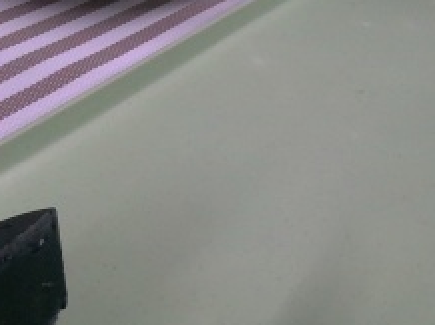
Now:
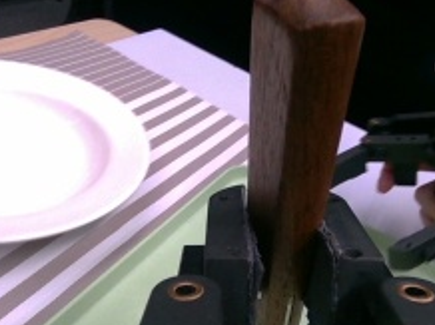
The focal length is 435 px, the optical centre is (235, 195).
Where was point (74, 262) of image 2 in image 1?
[185, 22]
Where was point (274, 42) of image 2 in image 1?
out of view
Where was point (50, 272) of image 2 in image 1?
[163, 27]
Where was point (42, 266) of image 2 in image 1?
[155, 22]
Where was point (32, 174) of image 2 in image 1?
out of view
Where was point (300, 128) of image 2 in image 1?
moved
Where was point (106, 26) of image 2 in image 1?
out of view
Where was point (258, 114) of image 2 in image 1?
out of view
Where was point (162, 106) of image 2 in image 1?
out of view
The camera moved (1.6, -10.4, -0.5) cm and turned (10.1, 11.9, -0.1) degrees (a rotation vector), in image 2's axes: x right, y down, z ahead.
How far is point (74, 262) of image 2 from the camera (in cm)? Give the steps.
In image 1: (185, 22)
Lens distortion: small
With the camera's turn undone = (185, 22) rotated by (-10.1, -11.9, 0.1) degrees = (95, 100)
Parallax in y = 100 - 262 = -162 px
Pixels from centre = 100 - 195 = -95 px
Depth = (focal length × move down - pixels from centre × move ahead) / parallax = (435 × (-10.4) - (-95) × (-0.5)) / (-162) = (-4524 - 47.5) / (-162) = -4571.5 / (-162) = 28.2 cm
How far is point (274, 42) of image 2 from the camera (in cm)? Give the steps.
In image 1: out of view, so can't triangulate
Estimated depth ≈ 6.8 cm
